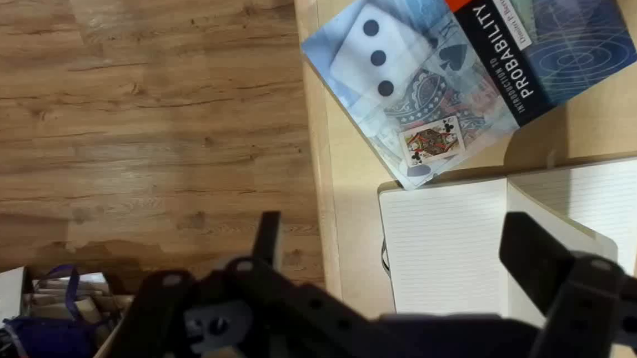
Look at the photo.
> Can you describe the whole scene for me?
The view looks down on a light-coloured table at the right, where a book titled Introduction to Probability lies near an open, lined notebook. To the left is a brown wood-look floor, with a dark bag holding papers or similar items in the lower corner. Dark gripper parts cover much of the bottom of the view.
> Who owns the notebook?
Can't tell from the photo.
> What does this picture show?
A black gripper is held above a pale tabletop with a probability textbook and an open notebook, beside a wood-look floor.
> Relative to the camera, is the book @ (432, 82) farther off than the surface at (208, 135)? (yes/no)
no
